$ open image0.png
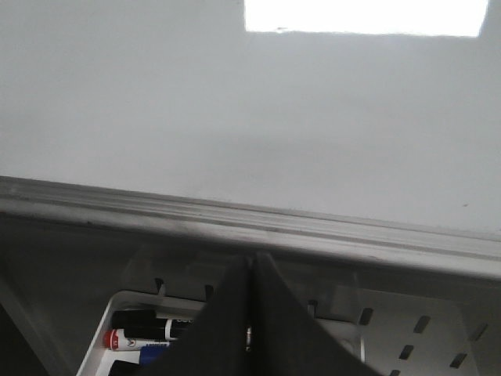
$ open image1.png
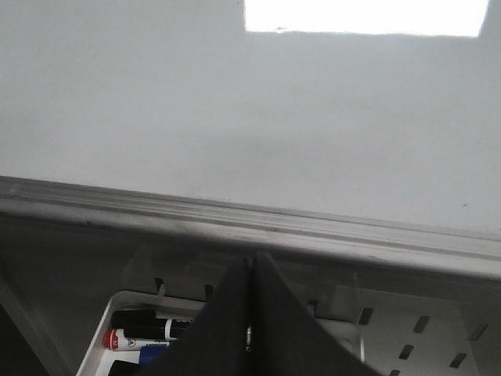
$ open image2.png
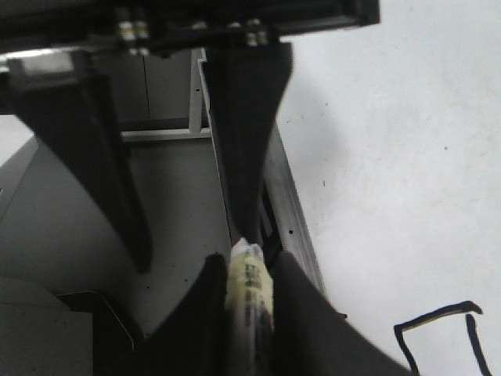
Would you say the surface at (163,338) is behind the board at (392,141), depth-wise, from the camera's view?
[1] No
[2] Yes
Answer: 1
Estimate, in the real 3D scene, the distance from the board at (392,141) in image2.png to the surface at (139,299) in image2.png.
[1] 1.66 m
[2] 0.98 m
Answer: 2
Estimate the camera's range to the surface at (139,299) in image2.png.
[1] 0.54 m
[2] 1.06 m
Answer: 2
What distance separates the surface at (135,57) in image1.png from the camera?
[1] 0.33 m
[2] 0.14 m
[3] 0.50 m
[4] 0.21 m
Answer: 4
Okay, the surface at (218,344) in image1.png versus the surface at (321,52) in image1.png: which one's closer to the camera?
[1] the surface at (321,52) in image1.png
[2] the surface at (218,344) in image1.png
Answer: 2
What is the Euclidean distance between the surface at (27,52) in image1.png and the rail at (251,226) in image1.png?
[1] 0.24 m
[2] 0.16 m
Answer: 2
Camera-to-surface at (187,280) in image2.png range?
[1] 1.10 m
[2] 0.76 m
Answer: 1
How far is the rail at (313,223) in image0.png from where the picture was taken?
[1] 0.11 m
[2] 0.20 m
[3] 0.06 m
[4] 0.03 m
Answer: 2
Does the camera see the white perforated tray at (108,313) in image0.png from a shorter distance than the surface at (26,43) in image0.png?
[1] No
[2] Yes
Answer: 1
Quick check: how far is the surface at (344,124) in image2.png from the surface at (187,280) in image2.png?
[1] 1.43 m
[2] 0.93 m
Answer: 2
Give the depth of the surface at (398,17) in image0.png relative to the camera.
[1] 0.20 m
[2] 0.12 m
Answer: 1
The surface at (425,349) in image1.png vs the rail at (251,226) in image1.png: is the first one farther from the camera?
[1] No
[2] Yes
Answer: 2
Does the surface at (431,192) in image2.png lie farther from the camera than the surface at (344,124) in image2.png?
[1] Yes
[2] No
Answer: 2
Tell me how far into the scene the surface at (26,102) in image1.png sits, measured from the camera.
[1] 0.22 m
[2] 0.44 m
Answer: 1
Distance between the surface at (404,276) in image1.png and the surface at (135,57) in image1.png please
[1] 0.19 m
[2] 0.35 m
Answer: 1
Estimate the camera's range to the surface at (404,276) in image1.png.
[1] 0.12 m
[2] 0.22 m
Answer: 2
